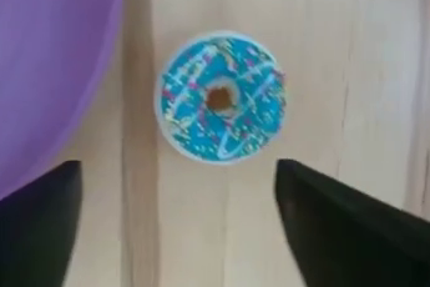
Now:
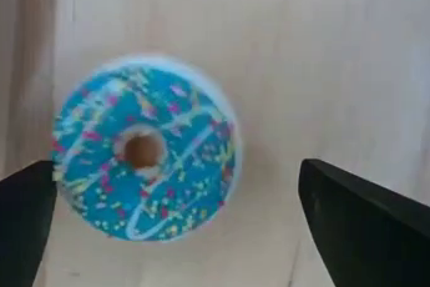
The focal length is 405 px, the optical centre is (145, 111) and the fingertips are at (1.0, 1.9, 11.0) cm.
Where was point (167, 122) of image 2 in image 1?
[244, 73]
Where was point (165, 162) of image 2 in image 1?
[239, 103]
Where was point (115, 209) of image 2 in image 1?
[211, 136]
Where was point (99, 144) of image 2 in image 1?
[197, 92]
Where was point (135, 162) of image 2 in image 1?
[215, 107]
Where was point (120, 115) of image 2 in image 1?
[212, 70]
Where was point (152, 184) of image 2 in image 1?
[232, 117]
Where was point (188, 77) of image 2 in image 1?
[255, 43]
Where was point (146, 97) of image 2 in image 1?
[231, 56]
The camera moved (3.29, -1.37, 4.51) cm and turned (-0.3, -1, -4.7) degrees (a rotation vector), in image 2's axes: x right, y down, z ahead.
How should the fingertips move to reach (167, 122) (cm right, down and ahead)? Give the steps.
Same point in image 1: (244, 73)
Lens distortion: small
Corrected for the turn = (244, 73) rotated by (0.3, 1, 4.7) degrees = (254, 79)
Disparity in x = 254 − 167 = 87 px
Pixels from centre = 254 − 145 = 109 px
Depth = (focal length × move right − pixels from centre × move ahead) ÷ disparity = (405 × 3.29 − 109 × 4.51) ÷ 87 = (1332.45 − 491.59) ÷ 87 = 840.86 ÷ 87 = 9.7 cm
Right of the camera = (x − centre x) × depth ÷ focal length = (167 − 145) × 9.7 ÷ 405 = 0.5 cm
Down from the camera = (y − centre y) × depth ÷ focal length = (122 − 111) × 9.7 ÷ 405 = 0.3 cm
Offset = (right, down, depth) − fingertips = (0.5, 0.3, 9.7) − (1.0, 1.9, 11.0) = (-0.5, -1.6, -1.3) cm
Between the fingers? no
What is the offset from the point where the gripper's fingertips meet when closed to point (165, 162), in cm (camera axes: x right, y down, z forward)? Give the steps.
Same point in image 1: (239, 103)
Lens distortion: small
Corrected for the turn = (239, 103) rotated by (0.3, 1, 4.7) degrees = (247, 109)
Disparity in x = 247 − 165 = 82 px
Pixels from centre = 247 − 145 = 102 px
Depth = (focal length × move right − pixels from centre × move ahead) ÷ disparity = (405 × 3.29 − 102 × 4.51) ÷ 82 = (1332.45 − 460.02) ÷ 82 = 872.43 ÷ 82 = 10.6 cm
Right of the camera = (x − centre x) × depth ÷ focal length = (165 − 145) × 10.6 ÷ 405 = 0.5 cm
Down from the camera = (y − centre y) × depth ÷ focal length = (162 − 111) × 10.6 ÷ 405 = 1.3 cm
Offset = (right, down, depth) − fingertips = (0.5, 1.3, 10.6) − (1.0, 1.9, 11.0) = (-0.5, -0.6, -0.4) cm
Between the fingers? yes
